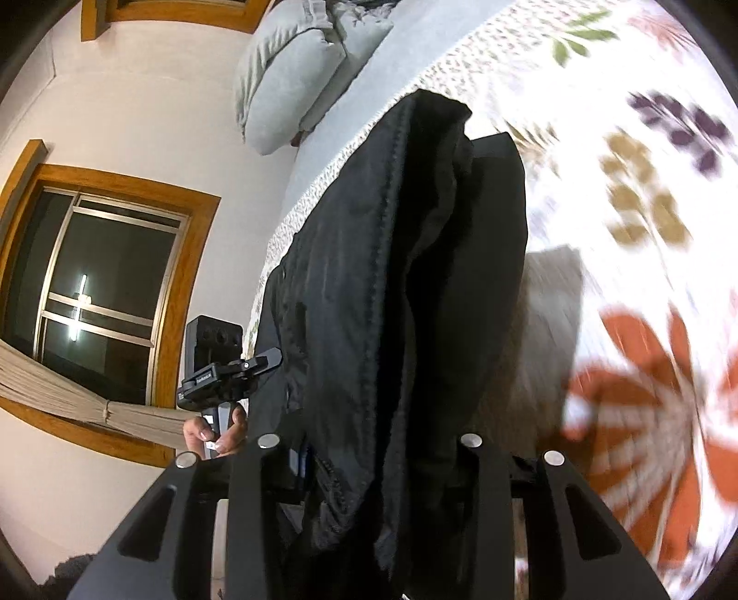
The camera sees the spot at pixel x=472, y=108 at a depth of 10.9 in.
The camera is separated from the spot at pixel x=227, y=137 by 60.3 in.
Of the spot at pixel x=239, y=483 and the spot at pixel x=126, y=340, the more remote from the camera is the spot at pixel x=126, y=340.
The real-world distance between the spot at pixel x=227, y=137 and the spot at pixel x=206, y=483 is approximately 85.6 in.
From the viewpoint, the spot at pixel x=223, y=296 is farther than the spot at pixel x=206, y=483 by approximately 57.1 in.
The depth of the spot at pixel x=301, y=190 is 35.8 in.
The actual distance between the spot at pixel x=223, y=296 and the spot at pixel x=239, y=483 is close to 65.9 in.
